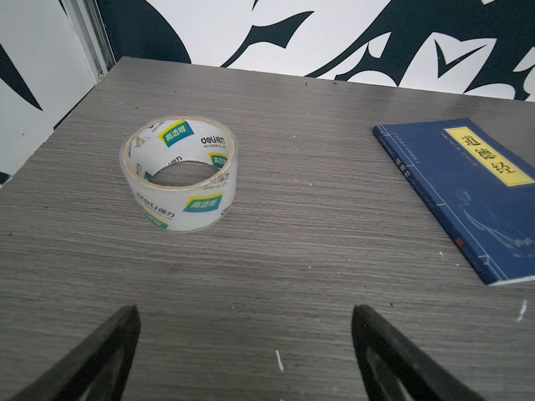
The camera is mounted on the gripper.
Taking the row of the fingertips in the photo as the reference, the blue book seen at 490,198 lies above it.
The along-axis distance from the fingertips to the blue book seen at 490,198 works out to 13 cm.
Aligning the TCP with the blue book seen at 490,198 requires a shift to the right.
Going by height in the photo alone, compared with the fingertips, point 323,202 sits higher.
